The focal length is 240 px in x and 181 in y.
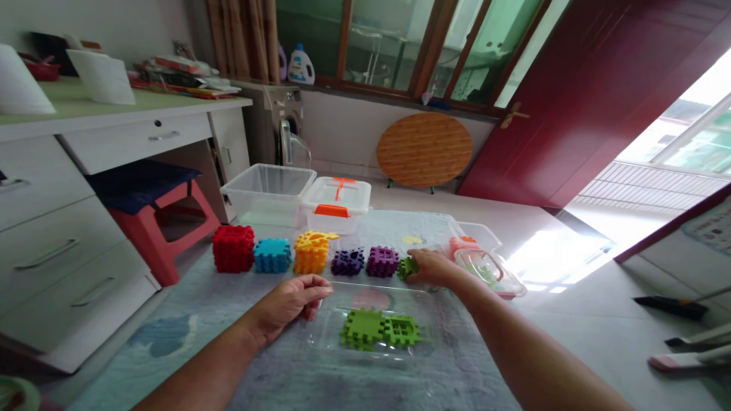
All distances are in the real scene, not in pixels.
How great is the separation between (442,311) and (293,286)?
0.868 ft

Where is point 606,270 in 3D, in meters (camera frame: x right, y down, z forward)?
(1.795, 0.649, 1.638)

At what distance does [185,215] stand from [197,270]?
3.690ft

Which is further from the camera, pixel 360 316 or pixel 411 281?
pixel 411 281

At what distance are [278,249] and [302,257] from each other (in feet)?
0.15

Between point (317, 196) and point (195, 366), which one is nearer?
point (195, 366)

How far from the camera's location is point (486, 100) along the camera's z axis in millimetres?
2030

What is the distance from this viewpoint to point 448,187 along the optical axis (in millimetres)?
2279

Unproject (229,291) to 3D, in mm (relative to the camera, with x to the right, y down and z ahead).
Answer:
(-221, 187, 390)

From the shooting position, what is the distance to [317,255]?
16.07 inches

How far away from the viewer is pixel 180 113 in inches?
30.61

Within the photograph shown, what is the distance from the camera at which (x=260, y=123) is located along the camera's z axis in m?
1.31

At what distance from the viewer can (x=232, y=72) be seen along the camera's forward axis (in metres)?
1.68

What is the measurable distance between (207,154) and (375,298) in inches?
42.11

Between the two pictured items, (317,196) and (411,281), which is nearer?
(411,281)

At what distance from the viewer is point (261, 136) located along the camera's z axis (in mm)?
1359

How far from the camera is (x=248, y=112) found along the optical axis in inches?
49.62

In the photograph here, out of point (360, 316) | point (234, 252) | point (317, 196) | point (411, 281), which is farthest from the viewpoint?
point (317, 196)

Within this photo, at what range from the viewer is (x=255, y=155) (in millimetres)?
1393

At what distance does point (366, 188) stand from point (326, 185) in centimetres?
10.5

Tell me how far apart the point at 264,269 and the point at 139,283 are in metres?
0.72

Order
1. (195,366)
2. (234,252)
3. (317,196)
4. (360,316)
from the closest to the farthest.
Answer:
(195,366) < (360,316) < (234,252) < (317,196)

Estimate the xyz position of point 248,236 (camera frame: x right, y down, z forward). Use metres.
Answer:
(-0.195, 0.068, 0.400)
